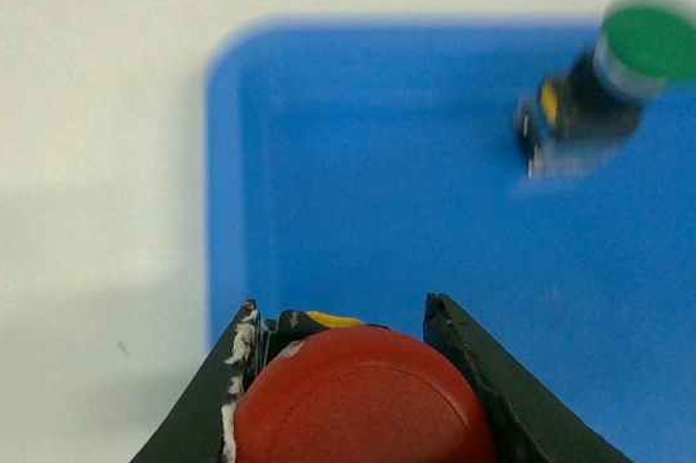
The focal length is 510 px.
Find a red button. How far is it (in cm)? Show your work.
Position in the image: (367, 411)
Opposite edges: (238, 409), (481, 409)
Apparent size = 481 - 238 = 243 px
Physical size ≈ 3.3 cm
Distance from the camera = focal length * physical size / apparent size = 510 * 3.3 / 243 = 6.9 cm
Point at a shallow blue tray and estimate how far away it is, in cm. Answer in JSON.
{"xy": [370, 188], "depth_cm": 21.7}
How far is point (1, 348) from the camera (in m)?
0.182
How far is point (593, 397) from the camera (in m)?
0.190
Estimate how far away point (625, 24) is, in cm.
16.9
